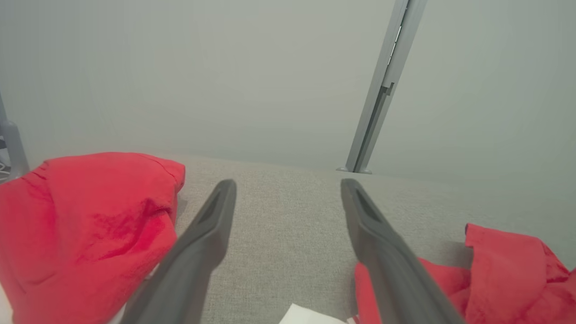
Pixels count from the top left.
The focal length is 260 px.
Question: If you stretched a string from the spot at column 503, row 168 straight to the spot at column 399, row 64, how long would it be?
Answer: 19.1 inches.

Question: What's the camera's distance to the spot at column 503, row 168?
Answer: 31.2 inches.

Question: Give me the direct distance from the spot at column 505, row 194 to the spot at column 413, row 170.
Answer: 11.7 inches.

